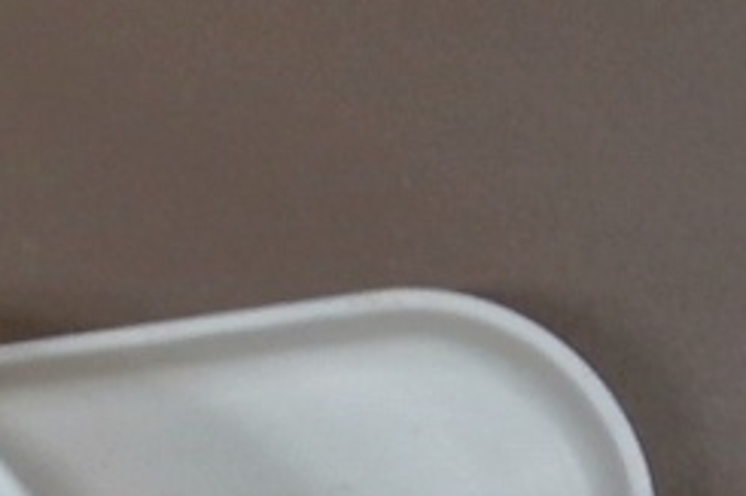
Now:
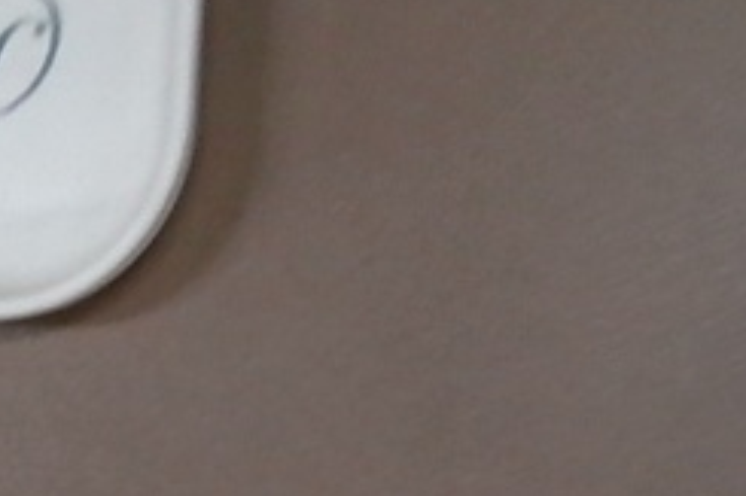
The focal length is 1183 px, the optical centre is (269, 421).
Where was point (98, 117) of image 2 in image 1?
out of view
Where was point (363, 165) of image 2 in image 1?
out of view
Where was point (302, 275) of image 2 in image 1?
out of view
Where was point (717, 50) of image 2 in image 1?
out of view
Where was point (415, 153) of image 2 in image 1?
out of view
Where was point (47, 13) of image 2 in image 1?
out of view
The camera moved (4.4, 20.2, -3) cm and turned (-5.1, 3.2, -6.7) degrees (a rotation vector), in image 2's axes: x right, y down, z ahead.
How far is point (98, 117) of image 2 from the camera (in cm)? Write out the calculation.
In image 1: out of view, so can't triangulate
Depth by eye ≈ 20.3 cm
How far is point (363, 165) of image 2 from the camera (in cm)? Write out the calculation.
In image 1: out of view, so can't triangulate
Depth by eye ≈ 19.5 cm
